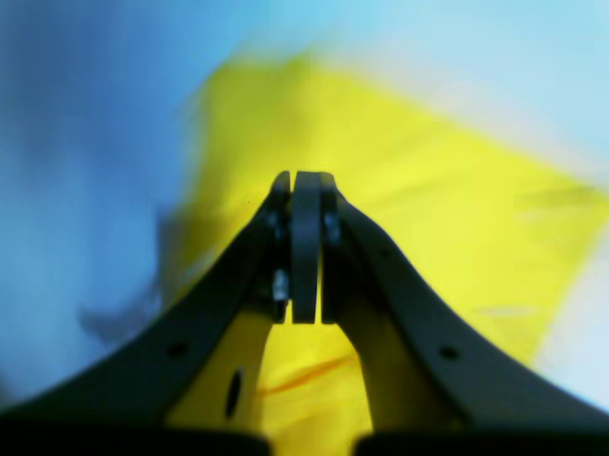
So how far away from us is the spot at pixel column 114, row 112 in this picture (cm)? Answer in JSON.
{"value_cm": 21.8}
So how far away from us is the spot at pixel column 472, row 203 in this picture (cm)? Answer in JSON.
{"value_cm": 21.1}
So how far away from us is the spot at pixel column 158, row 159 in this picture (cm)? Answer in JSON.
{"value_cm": 21.8}
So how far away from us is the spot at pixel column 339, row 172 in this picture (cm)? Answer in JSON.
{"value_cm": 21.3}
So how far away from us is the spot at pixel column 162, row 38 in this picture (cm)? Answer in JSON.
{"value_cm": 21.6}
